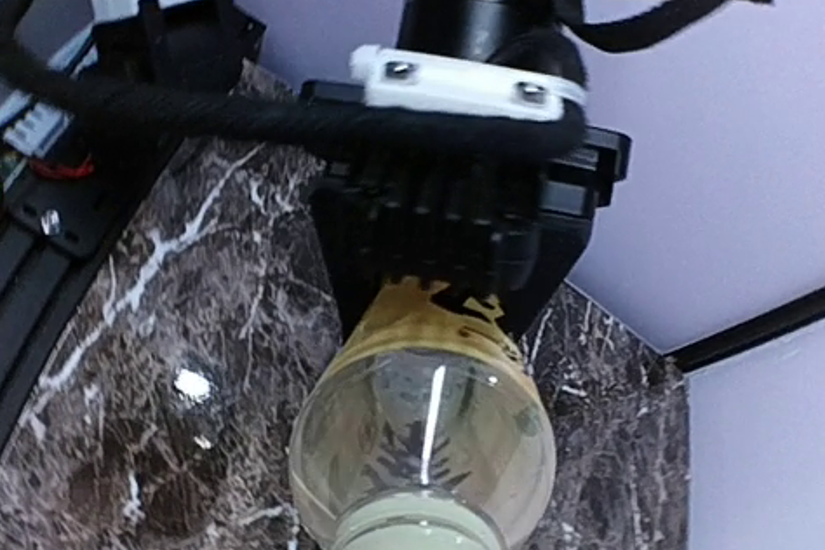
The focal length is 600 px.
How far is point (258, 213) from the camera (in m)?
0.459
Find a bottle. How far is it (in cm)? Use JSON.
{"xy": [420, 441], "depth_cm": 10.7}
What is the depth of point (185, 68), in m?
0.296
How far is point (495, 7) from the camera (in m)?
0.165
